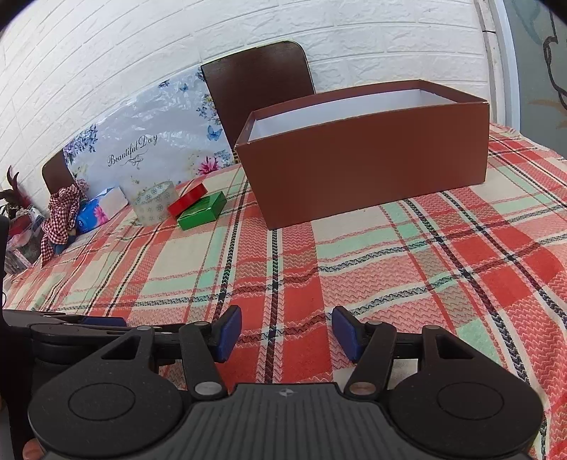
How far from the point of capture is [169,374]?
0.16 meters

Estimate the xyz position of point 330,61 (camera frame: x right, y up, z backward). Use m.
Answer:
(0.088, 0.388, -0.440)

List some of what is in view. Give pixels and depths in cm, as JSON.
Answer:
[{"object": "shoebox", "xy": [372, 170], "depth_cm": 24.3}, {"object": "green box", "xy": [201, 210], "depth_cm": 34.3}, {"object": "tape roll", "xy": [155, 207], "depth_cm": 39.3}, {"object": "red roll", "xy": [187, 199], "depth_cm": 36.6}]

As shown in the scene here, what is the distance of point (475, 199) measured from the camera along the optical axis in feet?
0.77

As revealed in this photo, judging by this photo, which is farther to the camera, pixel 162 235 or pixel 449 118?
pixel 162 235

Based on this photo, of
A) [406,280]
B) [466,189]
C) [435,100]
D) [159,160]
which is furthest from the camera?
[159,160]

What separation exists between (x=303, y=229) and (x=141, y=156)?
1.597 ft

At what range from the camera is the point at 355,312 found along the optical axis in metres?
0.17

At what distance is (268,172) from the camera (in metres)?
0.24

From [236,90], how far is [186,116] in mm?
123

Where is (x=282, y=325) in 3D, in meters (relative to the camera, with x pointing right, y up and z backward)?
(-0.003, -0.055, -0.179)

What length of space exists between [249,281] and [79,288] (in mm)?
305

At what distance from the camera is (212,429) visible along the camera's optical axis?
0.136ft

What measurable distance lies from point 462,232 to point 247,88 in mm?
469

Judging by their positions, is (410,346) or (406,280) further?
(406,280)

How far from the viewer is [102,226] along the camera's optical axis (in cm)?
51.3

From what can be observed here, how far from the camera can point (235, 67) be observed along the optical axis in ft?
1.41

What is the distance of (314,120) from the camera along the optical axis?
0.37 metres
